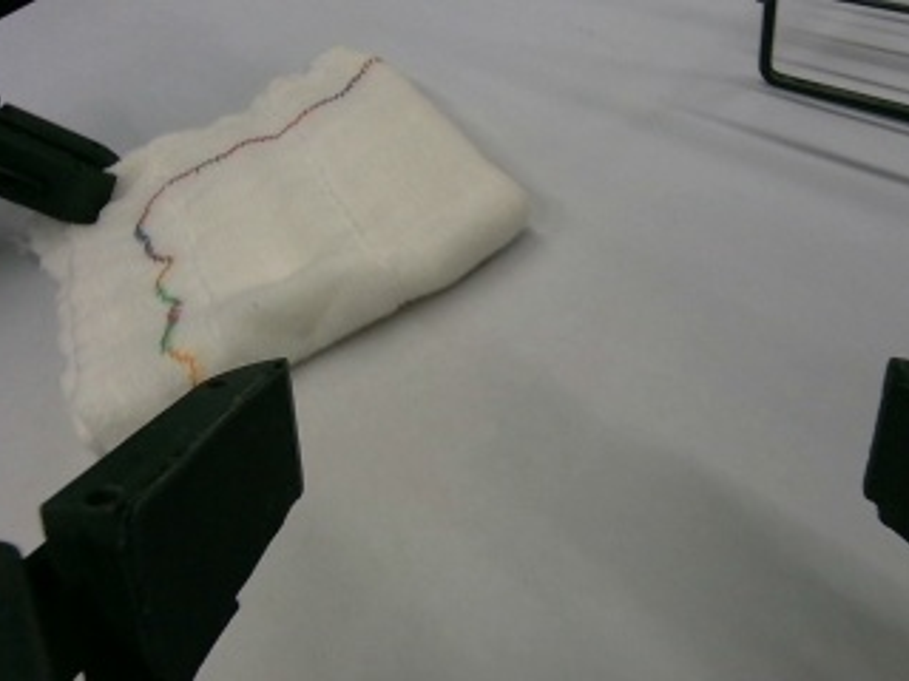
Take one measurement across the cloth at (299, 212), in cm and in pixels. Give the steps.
Real span: about 13.9 cm
Endpoints: (63, 333), (459, 132)
Span in pixels = sqrt((459 - 63)^2 + (333 - 132)^2) = 444 px
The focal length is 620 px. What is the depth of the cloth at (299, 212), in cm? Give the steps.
Depth = focal length * real span / span in pixels = 620 * 13.9 / 444 = 19.4 cm
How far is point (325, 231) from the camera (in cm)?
18.4
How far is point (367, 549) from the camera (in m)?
0.144
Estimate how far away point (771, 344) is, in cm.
15.5
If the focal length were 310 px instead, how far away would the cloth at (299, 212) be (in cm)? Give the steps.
Depth = focal length * real span / span in pixels = 310 * 13.9 / 444 = 9.7 cm
